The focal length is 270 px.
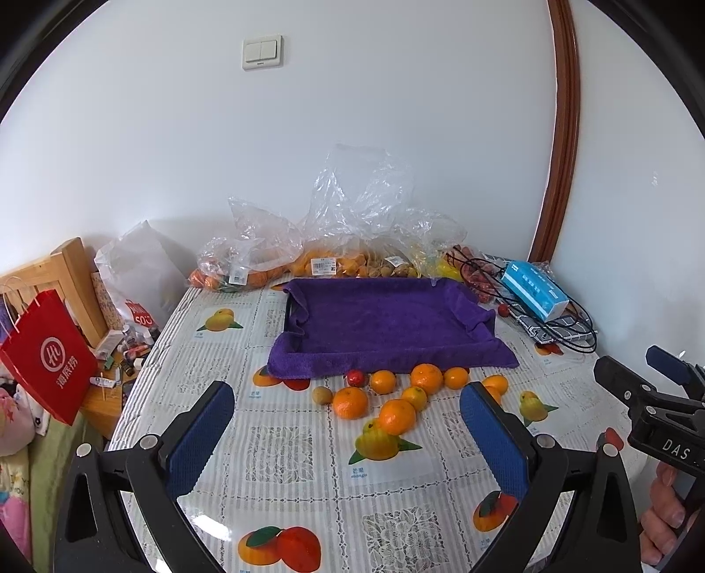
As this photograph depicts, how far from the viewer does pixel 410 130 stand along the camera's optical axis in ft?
1.688

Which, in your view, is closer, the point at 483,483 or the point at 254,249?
the point at 483,483

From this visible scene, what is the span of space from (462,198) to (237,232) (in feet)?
1.780

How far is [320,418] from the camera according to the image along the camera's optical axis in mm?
315

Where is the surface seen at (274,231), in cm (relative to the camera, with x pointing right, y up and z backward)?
(-13.1, 13.2, -45.6)

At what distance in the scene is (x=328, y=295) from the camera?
521 mm

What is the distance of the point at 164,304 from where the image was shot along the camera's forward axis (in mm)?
545

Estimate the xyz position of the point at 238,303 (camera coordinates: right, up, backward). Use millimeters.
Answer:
(-214, 6, -499)

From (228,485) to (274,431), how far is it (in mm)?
90

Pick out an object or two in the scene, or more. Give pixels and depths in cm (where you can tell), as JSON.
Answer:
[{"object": "small red fruit", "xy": [355, 378], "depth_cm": 35.0}, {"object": "small brown fruit", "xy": [322, 396], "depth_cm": 32.7}, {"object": "purple towel", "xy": [384, 326], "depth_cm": 46.1}, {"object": "blue tissue box", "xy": [533, 293], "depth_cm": 48.5}, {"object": "red paper bag", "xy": [49, 357]}]

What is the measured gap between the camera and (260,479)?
24.0cm

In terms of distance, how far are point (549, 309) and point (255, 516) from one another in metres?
0.602

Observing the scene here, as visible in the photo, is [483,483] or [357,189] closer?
[483,483]

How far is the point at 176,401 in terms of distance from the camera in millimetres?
308

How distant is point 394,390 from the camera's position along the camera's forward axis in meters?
0.355

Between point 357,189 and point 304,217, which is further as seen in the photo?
point 304,217

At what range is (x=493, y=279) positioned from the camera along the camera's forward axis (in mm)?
567

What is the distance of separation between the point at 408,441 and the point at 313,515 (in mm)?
140
